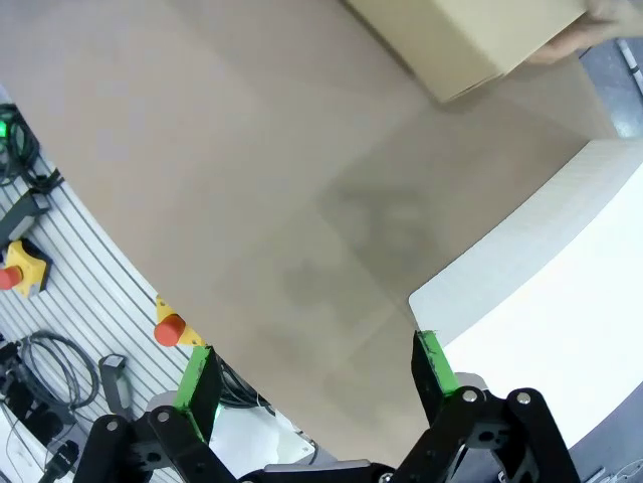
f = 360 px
the spot at 405,127 depth:
36.0 centimetres.
the spot at 548,168 depth estimate:
36.7 centimetres.
the spot at 133,274 camera distance:
53.8 centimetres.
